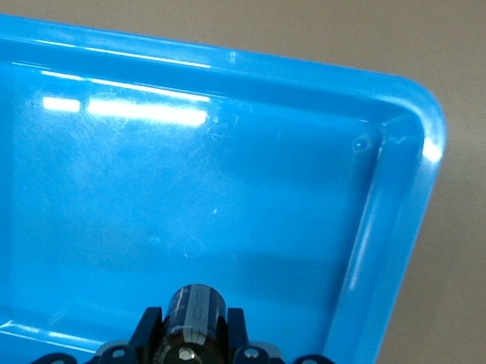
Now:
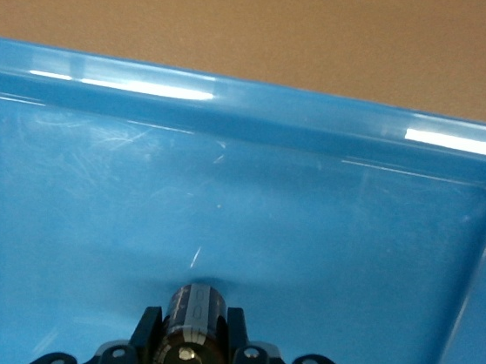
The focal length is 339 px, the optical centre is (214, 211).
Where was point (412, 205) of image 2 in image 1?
[321, 137]
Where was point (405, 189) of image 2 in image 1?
[315, 126]
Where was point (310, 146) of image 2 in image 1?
[243, 94]
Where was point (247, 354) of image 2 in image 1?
on the gripper
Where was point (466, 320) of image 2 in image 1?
[366, 226]
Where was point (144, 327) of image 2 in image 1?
on the gripper
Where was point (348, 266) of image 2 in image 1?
[277, 186]
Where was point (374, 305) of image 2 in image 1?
[299, 217]
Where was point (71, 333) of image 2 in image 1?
[73, 245]
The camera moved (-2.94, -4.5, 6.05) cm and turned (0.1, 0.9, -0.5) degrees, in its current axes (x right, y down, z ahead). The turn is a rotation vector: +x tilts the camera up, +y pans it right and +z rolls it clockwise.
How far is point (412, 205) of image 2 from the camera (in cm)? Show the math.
Same point in image 1: (321, 137)
Lens distortion: small
Corrected for the turn = (321, 137) rotated by (-0.1, -0.9, 0.5) degrees = (316, 139)
Parallax in x = 316 − 412 = -96 px
Pixels from centre = 316 − 214 = 102 px
Depth = (focal length × move right − pixels from centre × move ahead) / parallax = (339 × (-2.94) − 102 × 6.05) / (-96) = (-996.66 − 617.1) / (-96) = -1613.76 / (-96) = 16.8 cm
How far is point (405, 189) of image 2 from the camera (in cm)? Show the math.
Same point in image 1: (315, 126)
Lens distortion: small
Corrected for the turn = (315, 126) rotated by (-0.1, -0.9, 0.5) degrees = (310, 128)
Parallax in x = 310 − 405 = -95 px
Pixels from centre = 310 − 214 = 96 px
Depth = (focal length × move right − pixels from centre × move ahead) / parallax = (339 × (-2.94) − 96 × 6.05) / (-95) = (-996.66 − 580.8) / (-95) = -1577.46 / (-95) = 16.6 cm
